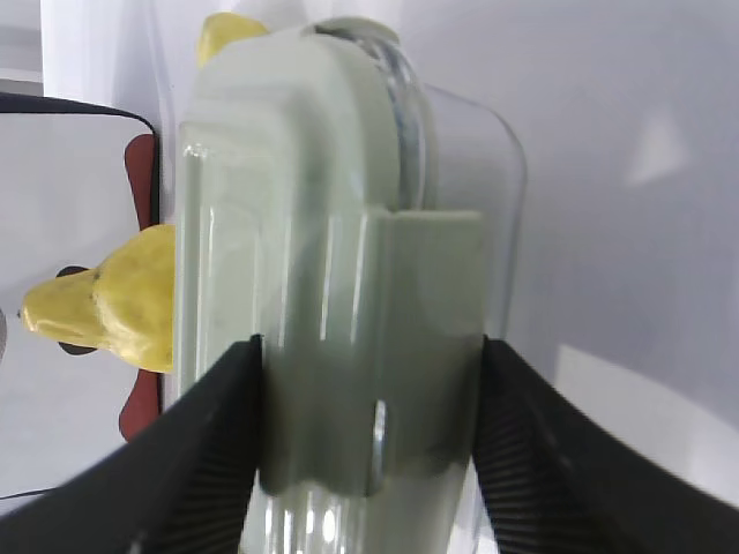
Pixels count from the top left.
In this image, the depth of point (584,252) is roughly 127 mm.
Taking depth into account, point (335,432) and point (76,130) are 303 mm apart.
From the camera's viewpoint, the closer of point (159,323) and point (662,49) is point (662,49).
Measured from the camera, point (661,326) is 115 mm away.
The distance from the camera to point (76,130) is 331 mm.
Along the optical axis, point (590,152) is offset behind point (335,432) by 26 mm.
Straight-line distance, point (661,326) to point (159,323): 189 mm.
